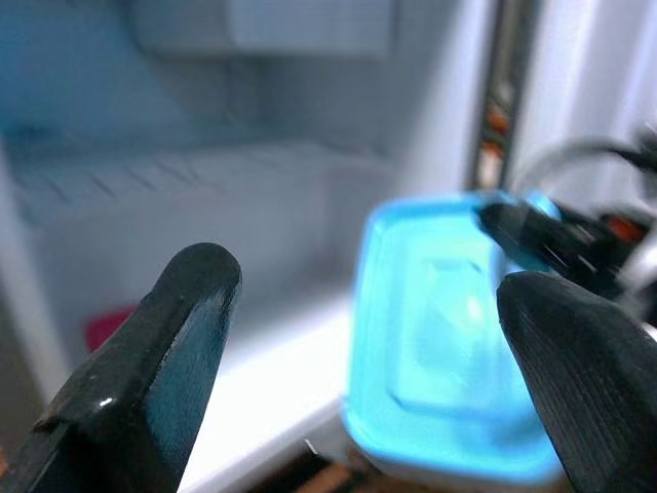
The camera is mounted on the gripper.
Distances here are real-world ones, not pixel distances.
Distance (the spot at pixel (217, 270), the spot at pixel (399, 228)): 0.245 m
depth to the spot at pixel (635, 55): 0.313 m
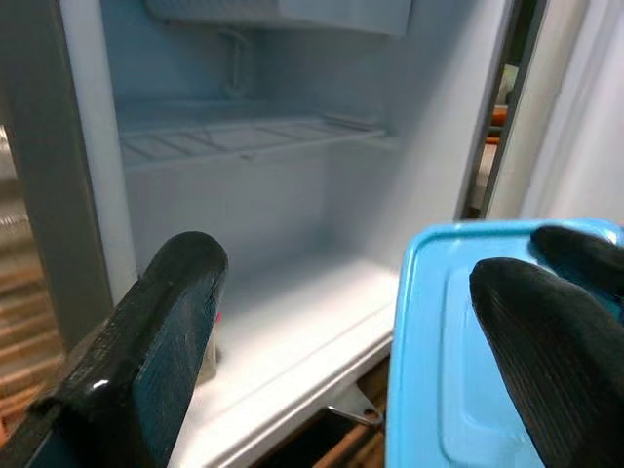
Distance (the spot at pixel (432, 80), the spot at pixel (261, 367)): 0.340 m
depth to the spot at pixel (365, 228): 0.530 m
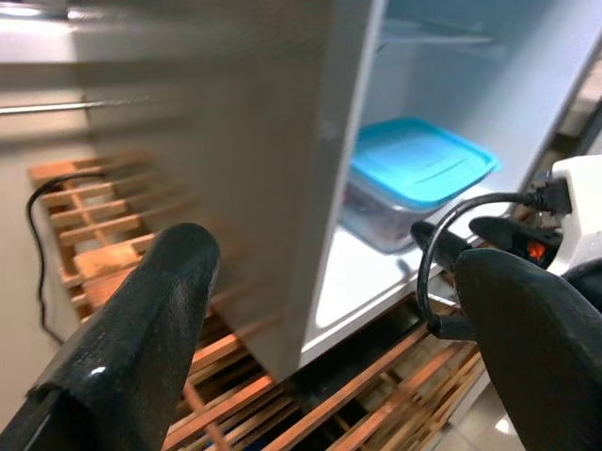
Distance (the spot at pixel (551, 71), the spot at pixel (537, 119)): 0.053 m
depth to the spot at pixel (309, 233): 0.209 m
